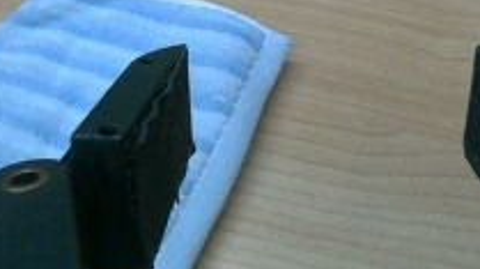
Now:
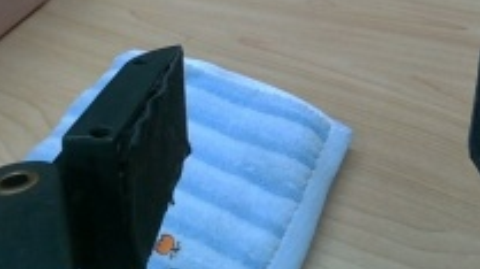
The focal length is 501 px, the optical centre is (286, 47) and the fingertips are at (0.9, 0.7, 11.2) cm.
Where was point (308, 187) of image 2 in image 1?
[240, 99]
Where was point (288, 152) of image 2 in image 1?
[216, 65]
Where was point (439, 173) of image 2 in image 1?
[389, 77]
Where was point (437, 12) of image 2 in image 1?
out of view
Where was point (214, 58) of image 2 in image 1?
out of view
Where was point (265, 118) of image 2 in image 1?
[191, 32]
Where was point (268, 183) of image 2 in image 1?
[195, 99]
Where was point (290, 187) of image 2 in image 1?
[219, 100]
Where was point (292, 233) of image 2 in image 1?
[221, 148]
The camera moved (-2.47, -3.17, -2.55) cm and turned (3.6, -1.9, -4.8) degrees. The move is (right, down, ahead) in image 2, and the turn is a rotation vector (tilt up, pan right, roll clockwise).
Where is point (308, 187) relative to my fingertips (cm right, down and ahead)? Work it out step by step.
In image 1: (240, 99)
Lens distortion: small
With the camera's turn undone = (240, 99) rotated by (-3.6, 1.9, 4.8) degrees = (251, 127)
Parallax in y = 127 − 187 = -60 px
Pixels from centre = 127 − 47 = 80 px
Depth = (focal length × move down − pixels from centre × move ahead) ÷ parallax = (501 × (-3.17) − 80 × (-2.55)) ÷ (-60) = (-1588.17 − (-204)) ÷ (-60) = -1384.17 ÷ (-60) = 23.1 cm
Right of the camera = (x − centre x) × depth ÷ focal length = (308 − 286) × 23.1 ÷ 501 = 1.0 cm
Down from the camera = (y − centre y) × depth ÷ focal length = (187 − 47) × 23.1 ÷ 501 = 6.5 cm
From the fingertips = (right, down, depth) − fingertips = (1.0, 6.5, 23.1) − (0.9, 0.7, 11.2) = (0.1, 5.8, 11.9) cm
Between the fingers? no
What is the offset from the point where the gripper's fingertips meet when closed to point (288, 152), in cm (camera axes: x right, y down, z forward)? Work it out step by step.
In image 1: (216, 65)
Lens distortion: small
With the camera's turn undone = (216, 65) rotated by (-3.6, 1.9, 4.8) degrees = (230, 91)
Parallax in y = 91 − 152 = -61 px
Pixels from centre = 91 − 47 = 44 px
Depth = (focal length × move down − pixels from centre × move ahead) ÷ parallax = (501 × (-3.17) − 44 × (-2.55)) ÷ (-61) = (-1588.17 − (-112.2)) ÷ (-61) = -1475.97 ÷ (-61) = 24.2 cm
Right of the camera = (x − centre x) × depth ÷ focal length = (288 − 286) × 24.2 ÷ 501 = 0.1 cm
Down from the camera = (y − centre y) × depth ÷ focal length = (152 − 47) × 24.2 ÷ 501 = 5.1 cm
From the fingertips = (right, down, depth) − fingertips = (0.1, 5.1, 24.2) − (0.9, 0.7, 11.2) = (-0.8, 4.4, 13.0) cm
Between the fingers? no
